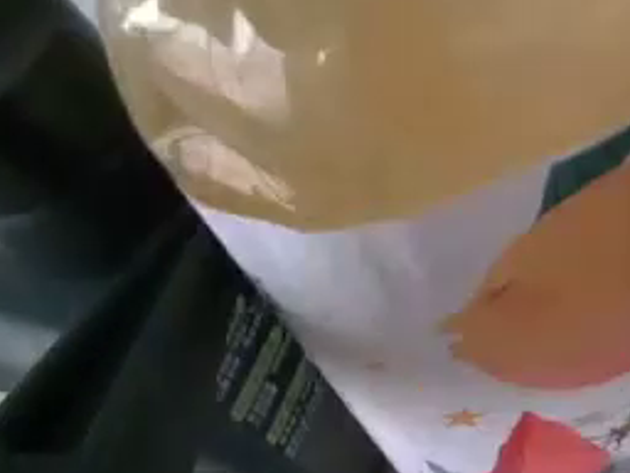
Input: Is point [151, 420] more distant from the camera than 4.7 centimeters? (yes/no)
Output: Yes
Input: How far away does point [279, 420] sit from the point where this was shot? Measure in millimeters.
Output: Depth: 155 millimeters.
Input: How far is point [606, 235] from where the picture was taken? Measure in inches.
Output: Around 3.5 inches.
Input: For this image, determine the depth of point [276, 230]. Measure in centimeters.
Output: It's roughly 8.5 centimeters from the lens.
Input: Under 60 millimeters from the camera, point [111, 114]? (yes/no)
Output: No
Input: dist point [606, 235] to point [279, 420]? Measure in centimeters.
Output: ~8.5 centimeters
